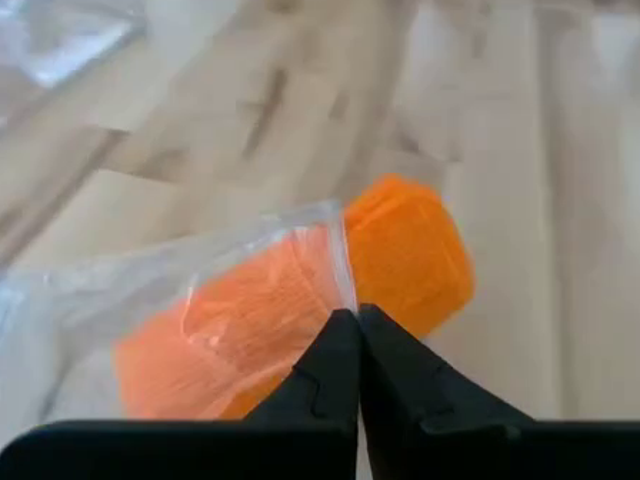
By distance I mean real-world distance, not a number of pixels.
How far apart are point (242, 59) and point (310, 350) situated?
286mm

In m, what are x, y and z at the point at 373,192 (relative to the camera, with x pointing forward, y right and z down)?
(0.139, 0.016, -0.014)

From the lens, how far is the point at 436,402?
62 mm

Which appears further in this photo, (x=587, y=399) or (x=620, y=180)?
(x=620, y=180)

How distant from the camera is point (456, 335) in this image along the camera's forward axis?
0.186 meters

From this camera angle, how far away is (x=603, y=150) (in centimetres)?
27.4

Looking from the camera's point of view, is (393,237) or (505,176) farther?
(505,176)

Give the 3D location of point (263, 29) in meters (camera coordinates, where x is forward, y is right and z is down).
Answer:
(0.352, -0.043, -0.159)

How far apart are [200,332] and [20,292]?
11.3 centimetres

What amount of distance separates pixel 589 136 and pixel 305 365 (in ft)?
0.914

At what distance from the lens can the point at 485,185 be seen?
9.77 inches

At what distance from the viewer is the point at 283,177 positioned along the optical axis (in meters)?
0.242

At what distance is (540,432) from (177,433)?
2.7 cm

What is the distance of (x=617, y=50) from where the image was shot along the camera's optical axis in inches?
14.26

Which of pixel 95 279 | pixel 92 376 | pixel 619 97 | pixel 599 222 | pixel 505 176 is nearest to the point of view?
pixel 92 376

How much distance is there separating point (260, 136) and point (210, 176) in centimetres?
4.2

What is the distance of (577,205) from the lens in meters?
0.242

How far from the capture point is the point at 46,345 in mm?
172

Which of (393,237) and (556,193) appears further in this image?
(556,193)

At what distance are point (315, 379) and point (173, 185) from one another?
0.188m

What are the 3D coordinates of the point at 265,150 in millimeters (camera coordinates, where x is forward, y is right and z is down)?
(256, -31, -49)

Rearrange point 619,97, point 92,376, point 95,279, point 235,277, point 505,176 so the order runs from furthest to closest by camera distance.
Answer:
1. point 619,97
2. point 505,176
3. point 95,279
4. point 92,376
5. point 235,277

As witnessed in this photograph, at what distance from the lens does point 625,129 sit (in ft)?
0.953
